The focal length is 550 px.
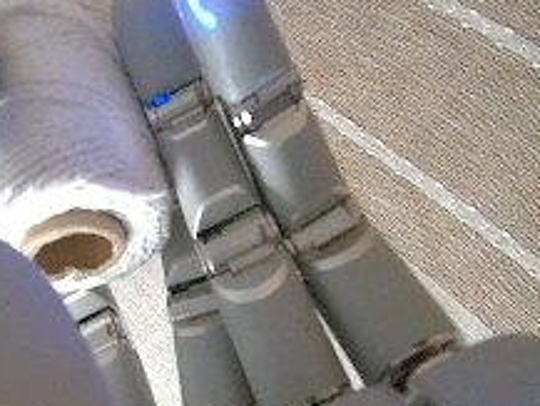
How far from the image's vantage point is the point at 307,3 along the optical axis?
0.563 meters

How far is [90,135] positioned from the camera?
11.0 cm

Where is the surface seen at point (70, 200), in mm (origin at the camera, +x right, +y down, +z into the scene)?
(-39, -1, 104)

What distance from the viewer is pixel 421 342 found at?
0.101 metres

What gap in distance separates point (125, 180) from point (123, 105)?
19 mm

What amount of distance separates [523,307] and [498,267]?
0.106 feet

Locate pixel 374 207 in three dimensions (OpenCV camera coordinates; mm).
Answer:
(84, 7, 529)

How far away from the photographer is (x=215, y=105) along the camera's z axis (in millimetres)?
123

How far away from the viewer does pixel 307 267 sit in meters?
0.115

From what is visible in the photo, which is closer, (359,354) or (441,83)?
(359,354)

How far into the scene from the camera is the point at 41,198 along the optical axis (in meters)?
0.101

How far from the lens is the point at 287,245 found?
0.386ft

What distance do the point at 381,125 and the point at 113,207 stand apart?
44.2 centimetres

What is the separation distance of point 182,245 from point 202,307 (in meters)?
0.015

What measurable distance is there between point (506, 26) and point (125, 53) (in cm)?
43.5

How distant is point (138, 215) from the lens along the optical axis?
0.115 metres

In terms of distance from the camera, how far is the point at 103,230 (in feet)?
0.369

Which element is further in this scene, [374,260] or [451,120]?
[451,120]

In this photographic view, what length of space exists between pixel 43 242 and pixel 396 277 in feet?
0.225

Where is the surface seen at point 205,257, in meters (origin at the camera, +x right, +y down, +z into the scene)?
(-0.014, 0.010, 0.116)
